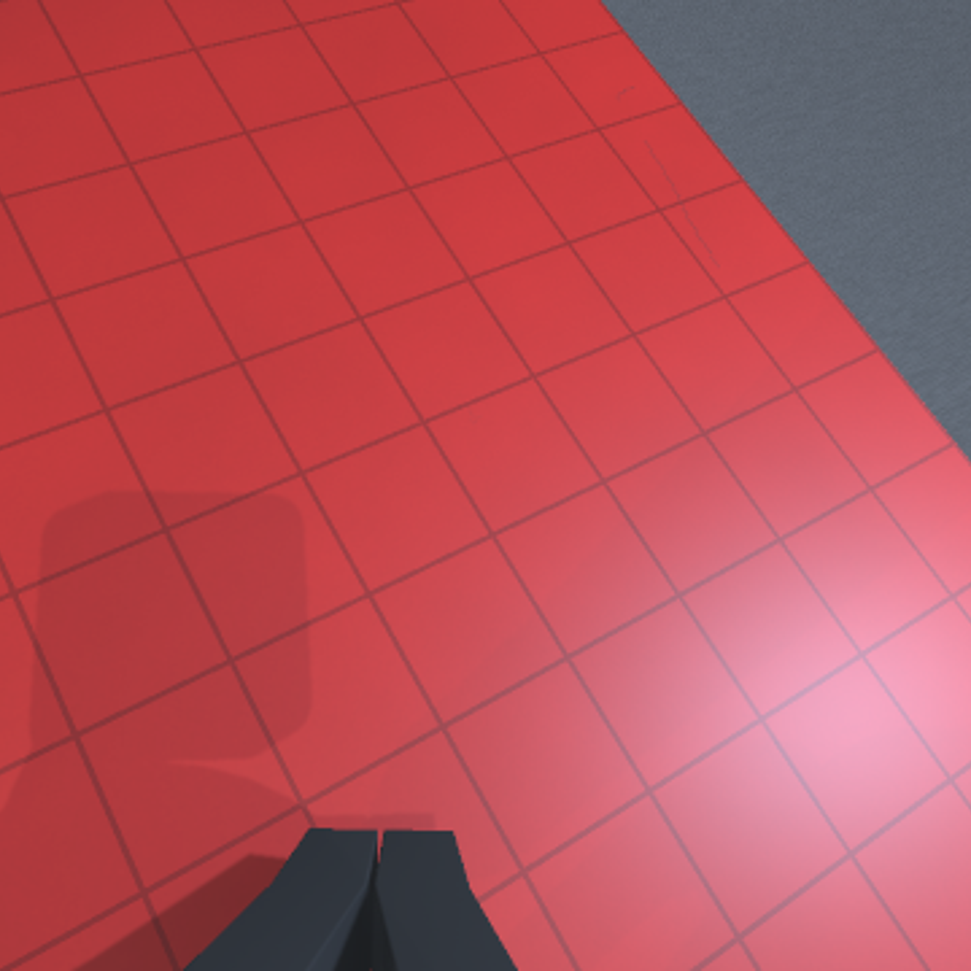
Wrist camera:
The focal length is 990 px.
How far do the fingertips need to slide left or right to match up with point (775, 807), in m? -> Right 0.061 metres
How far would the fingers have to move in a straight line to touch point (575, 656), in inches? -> 1.9 inches
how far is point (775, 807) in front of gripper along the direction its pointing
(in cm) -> 2.3 centimetres
